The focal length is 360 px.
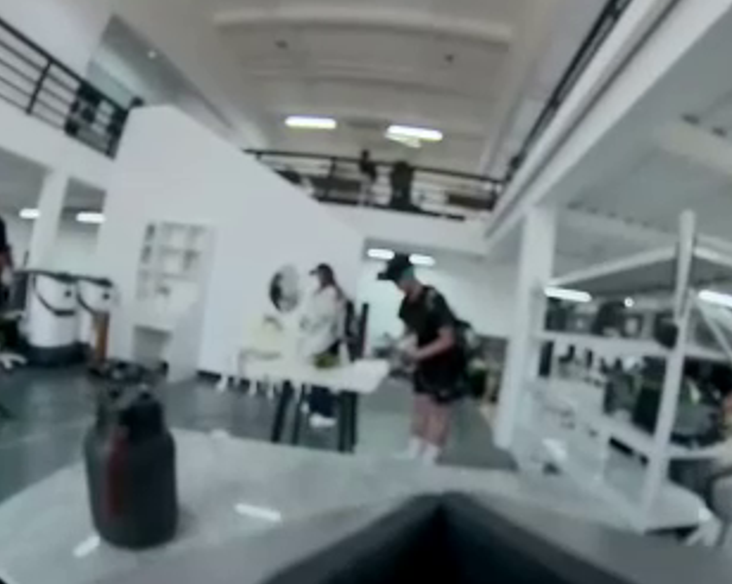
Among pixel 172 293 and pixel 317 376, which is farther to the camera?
pixel 172 293

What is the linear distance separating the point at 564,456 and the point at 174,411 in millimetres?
3109

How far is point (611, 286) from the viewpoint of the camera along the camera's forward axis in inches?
81.13

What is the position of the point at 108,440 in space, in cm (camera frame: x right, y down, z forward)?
(-34.0, 18.2, 40.4)

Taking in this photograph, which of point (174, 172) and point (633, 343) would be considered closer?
point (633, 343)

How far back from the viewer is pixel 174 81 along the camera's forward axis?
6386 mm

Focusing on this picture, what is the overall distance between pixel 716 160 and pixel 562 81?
1842 mm

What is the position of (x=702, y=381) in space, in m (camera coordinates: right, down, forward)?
(1.452, 0.378, 1.110)

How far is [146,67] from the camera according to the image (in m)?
5.891

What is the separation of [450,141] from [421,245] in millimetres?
4518

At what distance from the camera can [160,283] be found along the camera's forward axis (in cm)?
435.3

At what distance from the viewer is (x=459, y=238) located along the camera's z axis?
17.979 ft

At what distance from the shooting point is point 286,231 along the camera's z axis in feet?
14.225

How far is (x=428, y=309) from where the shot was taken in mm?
2169

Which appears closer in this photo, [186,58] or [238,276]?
[238,276]

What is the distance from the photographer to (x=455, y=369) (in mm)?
2152

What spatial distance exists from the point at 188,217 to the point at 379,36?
4.430 m
